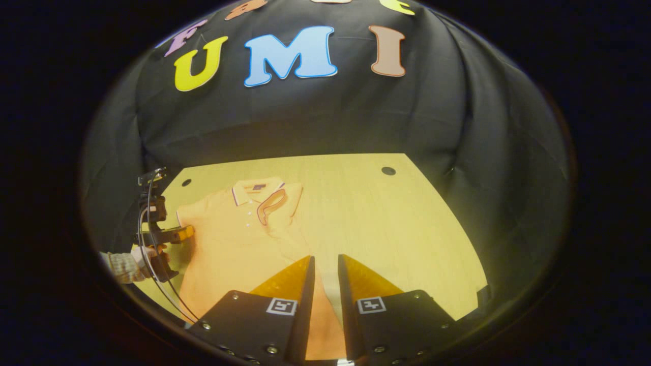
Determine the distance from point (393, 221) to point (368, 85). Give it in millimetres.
about 551mm

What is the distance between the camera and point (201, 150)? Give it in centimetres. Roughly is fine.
about 64cm

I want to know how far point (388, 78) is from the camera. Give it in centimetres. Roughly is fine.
about 46cm

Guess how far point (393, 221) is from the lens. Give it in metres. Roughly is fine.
about 0.39m

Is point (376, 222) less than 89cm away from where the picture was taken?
yes

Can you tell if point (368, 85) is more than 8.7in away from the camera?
yes

